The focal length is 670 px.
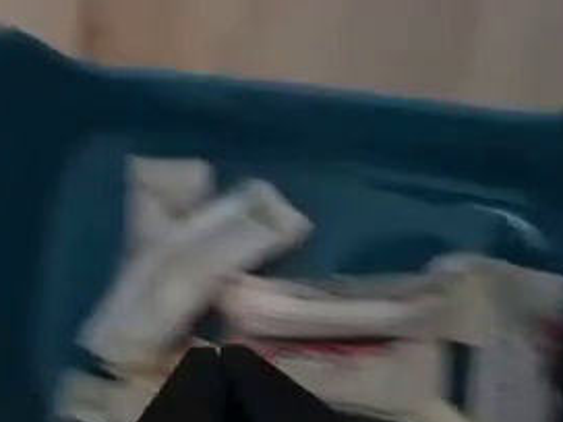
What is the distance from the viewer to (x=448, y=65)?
233 millimetres

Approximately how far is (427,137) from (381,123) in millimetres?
13

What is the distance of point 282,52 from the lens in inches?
9.51

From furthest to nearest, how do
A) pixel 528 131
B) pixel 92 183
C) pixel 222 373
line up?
pixel 92 183
pixel 528 131
pixel 222 373

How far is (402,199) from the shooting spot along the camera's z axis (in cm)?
23.2

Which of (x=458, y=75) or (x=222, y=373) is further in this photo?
(x=458, y=75)

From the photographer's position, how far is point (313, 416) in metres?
0.078

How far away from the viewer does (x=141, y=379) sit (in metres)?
0.241

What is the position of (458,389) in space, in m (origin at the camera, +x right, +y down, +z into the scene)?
(0.055, 0.057, 0.223)

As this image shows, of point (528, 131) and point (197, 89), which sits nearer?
point (528, 131)

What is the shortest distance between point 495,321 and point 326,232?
0.195 ft

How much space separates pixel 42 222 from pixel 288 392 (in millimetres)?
178

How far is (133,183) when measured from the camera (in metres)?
0.246

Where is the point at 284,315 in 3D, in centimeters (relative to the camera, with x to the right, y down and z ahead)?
(0.0, 3.6, 23.6)

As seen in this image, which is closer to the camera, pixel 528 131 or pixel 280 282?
pixel 528 131

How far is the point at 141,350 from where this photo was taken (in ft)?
0.793

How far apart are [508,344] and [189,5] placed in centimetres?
15.8

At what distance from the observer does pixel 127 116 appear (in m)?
0.239

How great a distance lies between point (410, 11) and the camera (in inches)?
9.29

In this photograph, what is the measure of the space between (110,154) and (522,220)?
0.461 feet

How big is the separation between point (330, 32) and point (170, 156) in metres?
0.069

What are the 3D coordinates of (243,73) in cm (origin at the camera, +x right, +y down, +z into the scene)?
(-1.5, -4.8, 24.4)

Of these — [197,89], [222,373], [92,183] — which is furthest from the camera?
[92,183]
